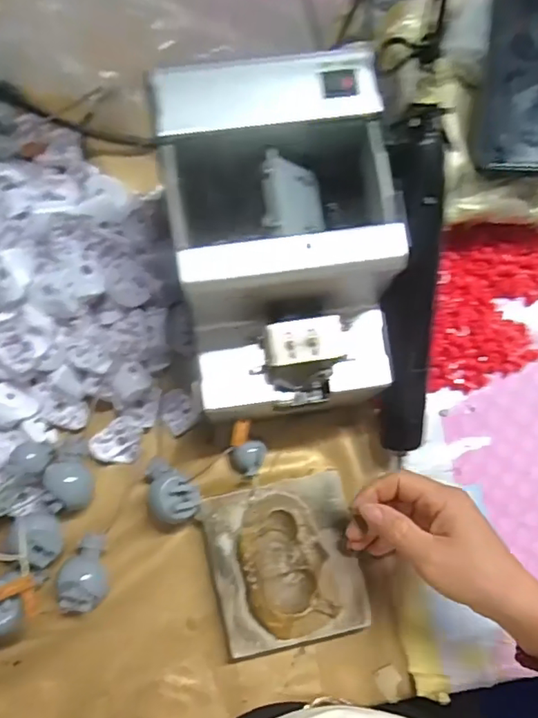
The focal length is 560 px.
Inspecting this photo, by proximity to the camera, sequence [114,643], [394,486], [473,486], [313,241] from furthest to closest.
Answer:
[473,486]
[114,643]
[394,486]
[313,241]

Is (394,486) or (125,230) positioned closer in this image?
(394,486)

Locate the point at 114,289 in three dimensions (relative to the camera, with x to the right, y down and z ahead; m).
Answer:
(-0.110, -0.045, 0.412)

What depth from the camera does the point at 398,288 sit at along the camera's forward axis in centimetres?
37.7

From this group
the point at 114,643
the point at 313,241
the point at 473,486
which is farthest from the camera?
the point at 473,486

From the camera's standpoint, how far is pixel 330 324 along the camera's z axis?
353 mm

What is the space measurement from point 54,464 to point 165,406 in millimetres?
91

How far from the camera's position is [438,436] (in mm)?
444

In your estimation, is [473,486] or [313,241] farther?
[473,486]

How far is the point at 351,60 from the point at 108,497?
1.055 feet

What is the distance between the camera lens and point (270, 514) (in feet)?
1.27

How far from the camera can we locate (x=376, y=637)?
39.5 centimetres

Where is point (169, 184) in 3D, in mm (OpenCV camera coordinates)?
(-54, -91, 325)

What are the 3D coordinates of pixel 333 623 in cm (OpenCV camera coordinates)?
(4.7, 19.3, 37.5)

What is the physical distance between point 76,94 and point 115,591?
14.71 inches

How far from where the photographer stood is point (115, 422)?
419 millimetres

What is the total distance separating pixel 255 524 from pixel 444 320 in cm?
22.3

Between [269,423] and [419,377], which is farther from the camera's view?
[269,423]

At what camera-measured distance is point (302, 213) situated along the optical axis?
0.35 metres

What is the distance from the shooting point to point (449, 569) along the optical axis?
308 mm

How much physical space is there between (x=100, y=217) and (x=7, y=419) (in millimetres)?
161

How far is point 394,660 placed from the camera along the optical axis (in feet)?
1.28

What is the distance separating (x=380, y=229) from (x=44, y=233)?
0.788 feet
